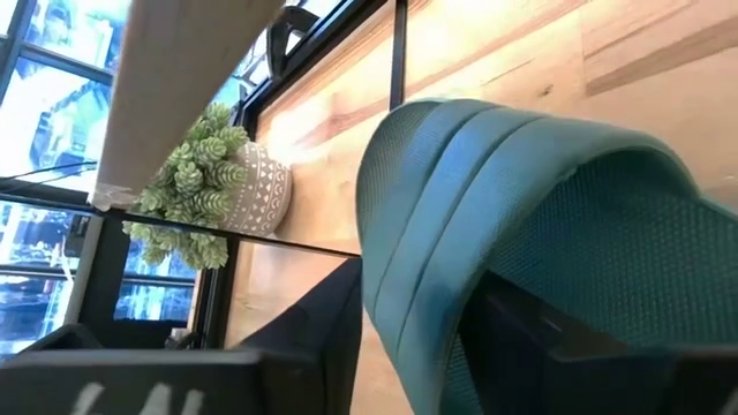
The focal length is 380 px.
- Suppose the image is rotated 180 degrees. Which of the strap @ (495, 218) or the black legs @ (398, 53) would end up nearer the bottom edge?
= the black legs
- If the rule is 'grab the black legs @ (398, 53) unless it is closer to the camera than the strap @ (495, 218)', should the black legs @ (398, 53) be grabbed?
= yes
